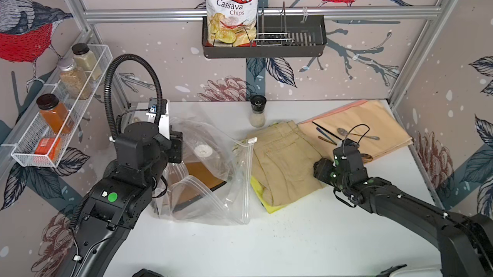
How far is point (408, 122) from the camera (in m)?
1.174
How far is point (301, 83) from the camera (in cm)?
123.7
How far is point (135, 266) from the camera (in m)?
0.824
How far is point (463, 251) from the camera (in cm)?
43.1
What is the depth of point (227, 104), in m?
1.271
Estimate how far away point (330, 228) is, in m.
0.877
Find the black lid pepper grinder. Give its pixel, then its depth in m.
(258, 101), 1.078 m
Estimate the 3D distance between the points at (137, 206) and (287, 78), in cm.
91.3
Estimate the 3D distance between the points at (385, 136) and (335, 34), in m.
0.446
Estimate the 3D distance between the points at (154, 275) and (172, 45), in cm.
79.3
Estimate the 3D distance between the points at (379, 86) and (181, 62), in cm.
86.6
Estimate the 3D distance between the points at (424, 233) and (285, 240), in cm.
43.7
